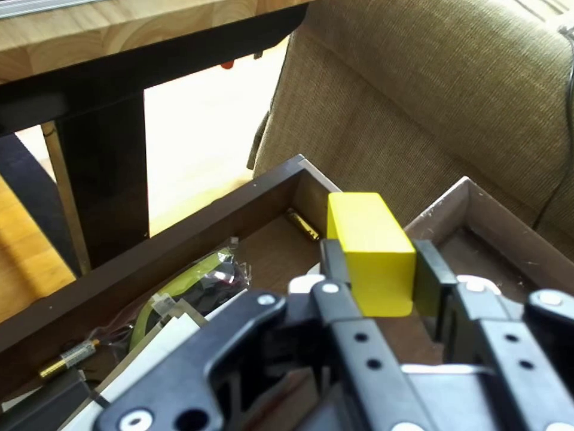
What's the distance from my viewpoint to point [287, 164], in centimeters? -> Maybe 46.5 centimeters.
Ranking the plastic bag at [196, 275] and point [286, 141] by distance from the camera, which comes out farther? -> Point [286, 141] is deeper.
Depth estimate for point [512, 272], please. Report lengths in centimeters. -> 39.5 centimeters or so.
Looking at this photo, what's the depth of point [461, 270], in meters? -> I'd say 0.385 meters.
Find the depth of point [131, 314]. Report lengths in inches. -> It's 14.9 inches away.
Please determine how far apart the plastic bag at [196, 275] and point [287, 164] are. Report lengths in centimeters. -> The distance is about 15.0 centimeters.
